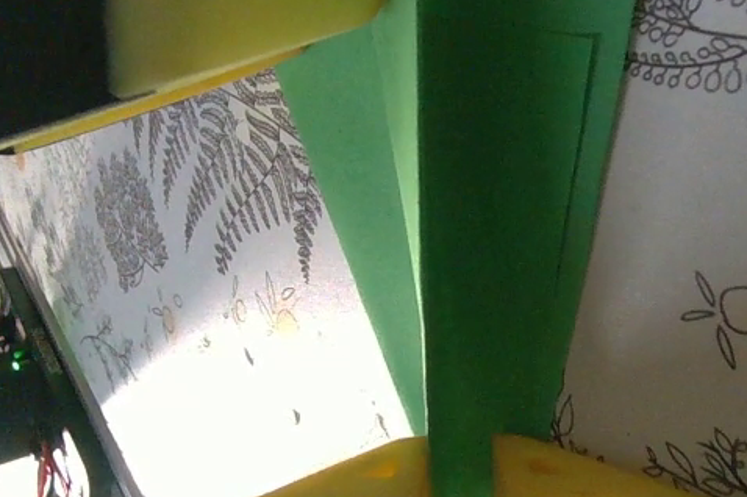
Distance from the claw tips to the paper at pixel (x=497, y=171) is estimated at 2 inches.
